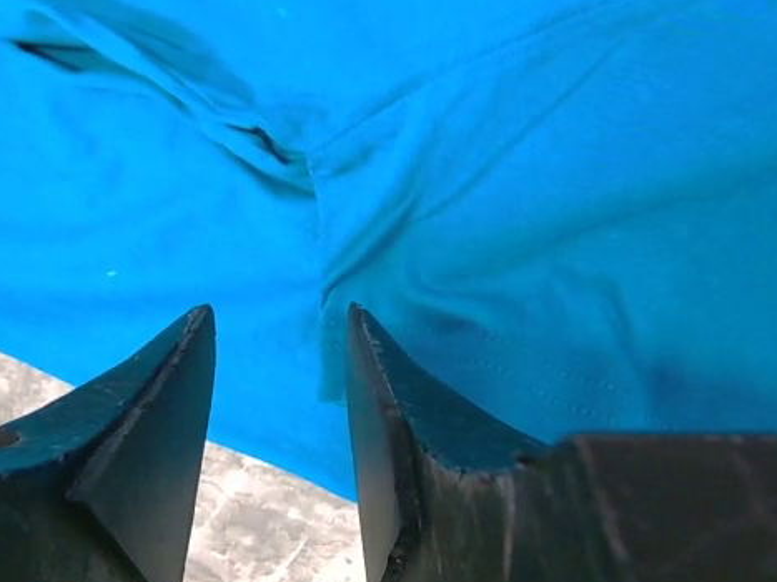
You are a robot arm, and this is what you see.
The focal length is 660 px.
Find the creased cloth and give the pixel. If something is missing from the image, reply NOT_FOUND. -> x=421, y=49
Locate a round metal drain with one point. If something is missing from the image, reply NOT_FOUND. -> NOT_FOUND
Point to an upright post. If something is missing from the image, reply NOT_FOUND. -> NOT_FOUND
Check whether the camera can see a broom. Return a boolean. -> False
